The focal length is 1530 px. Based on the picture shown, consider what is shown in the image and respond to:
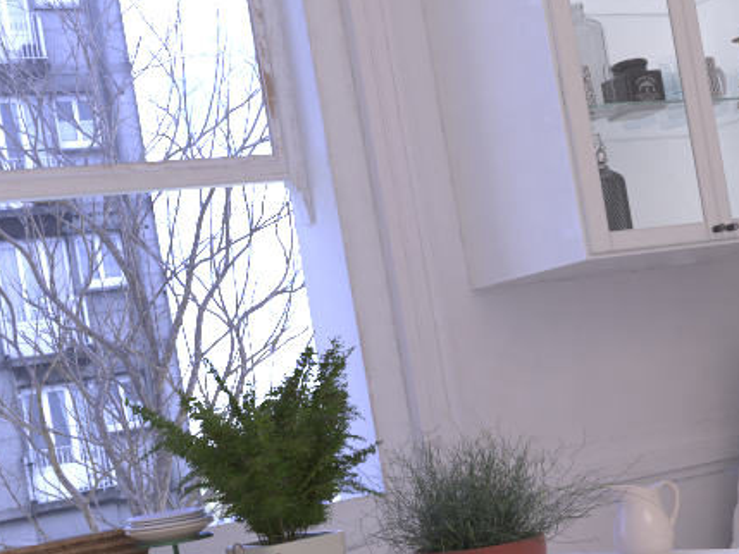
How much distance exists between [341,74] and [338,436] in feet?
3.99

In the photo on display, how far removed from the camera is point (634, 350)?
3941 mm

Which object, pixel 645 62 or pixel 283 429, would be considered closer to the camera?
pixel 283 429

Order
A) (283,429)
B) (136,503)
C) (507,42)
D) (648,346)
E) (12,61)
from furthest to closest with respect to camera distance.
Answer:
(136,503) → (648,346) → (507,42) → (12,61) → (283,429)

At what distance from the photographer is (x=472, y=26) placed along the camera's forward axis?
359cm

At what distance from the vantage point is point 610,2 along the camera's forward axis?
3516mm

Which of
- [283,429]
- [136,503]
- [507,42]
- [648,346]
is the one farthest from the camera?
[136,503]

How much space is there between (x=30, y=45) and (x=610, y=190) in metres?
1.29

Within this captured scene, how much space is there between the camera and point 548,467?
3.71 metres

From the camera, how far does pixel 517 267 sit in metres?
3.53

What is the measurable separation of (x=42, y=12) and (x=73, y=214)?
3.56 metres

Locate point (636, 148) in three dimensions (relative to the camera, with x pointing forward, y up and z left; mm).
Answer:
(3489, 276, -579)

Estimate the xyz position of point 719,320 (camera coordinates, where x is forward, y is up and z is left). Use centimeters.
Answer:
(413, -12, -91)

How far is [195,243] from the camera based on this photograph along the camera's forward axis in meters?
4.97

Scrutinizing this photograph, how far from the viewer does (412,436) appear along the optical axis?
3.54 metres

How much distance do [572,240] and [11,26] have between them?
4.22 ft

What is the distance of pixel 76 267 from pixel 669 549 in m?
4.24

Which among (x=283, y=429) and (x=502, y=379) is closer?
(x=283, y=429)

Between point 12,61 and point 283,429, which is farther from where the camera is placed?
point 12,61

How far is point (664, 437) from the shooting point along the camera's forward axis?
155 inches

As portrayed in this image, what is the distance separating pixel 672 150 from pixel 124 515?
3827mm

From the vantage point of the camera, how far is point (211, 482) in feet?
8.31

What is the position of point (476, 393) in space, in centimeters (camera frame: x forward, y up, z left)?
(363, -27, -25)
